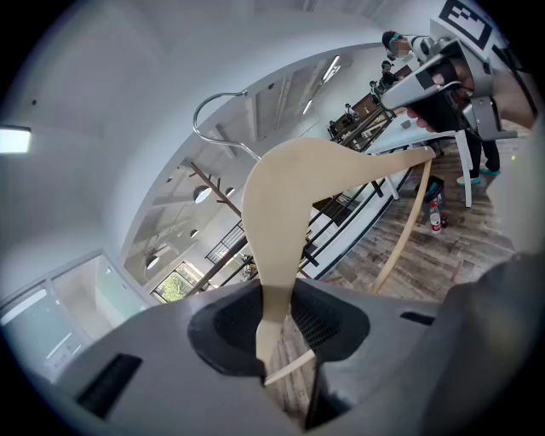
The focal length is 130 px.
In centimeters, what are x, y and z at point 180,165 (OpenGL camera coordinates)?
(-271.2, 148.8, -313.7)

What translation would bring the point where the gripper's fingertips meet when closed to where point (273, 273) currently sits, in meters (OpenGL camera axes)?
(-0.008, 0.009, 0.017)

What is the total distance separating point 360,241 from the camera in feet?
4.581

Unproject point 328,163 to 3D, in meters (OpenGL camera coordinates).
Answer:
(0.043, 0.042, -0.092)

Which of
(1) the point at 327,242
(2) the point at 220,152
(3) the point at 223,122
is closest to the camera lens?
(1) the point at 327,242

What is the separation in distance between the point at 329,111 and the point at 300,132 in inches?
93.57

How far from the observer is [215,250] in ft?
22.812

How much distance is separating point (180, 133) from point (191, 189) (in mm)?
4747

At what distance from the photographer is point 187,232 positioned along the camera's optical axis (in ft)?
19.383

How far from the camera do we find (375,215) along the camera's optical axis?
1.384m

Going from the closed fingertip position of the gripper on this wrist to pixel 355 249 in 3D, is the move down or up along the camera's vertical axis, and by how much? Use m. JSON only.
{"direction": "down", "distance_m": 0.344}

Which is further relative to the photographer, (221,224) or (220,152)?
(221,224)

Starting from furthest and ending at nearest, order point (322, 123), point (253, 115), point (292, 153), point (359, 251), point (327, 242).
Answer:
point (322, 123) > point (253, 115) > point (327, 242) > point (359, 251) > point (292, 153)

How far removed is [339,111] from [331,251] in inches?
339.34

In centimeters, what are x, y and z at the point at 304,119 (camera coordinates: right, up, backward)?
(173.7, 549.7, -617.2)

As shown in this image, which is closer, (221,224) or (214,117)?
(214,117)

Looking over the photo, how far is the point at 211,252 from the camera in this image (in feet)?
22.642

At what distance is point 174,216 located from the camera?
509.5 cm

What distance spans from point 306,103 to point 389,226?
739.0 centimetres

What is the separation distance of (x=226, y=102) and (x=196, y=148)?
10.854 feet

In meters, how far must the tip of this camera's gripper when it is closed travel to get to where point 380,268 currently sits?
1.379

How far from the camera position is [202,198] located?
293.0 centimetres

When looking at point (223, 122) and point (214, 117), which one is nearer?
point (214, 117)

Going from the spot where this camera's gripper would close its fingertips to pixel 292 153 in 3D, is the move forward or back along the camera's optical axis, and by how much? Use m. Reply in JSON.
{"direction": "back", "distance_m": 0.023}

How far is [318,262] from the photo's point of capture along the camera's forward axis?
1.573 meters

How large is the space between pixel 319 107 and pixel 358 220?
7785 mm

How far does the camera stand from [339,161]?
9.4cm
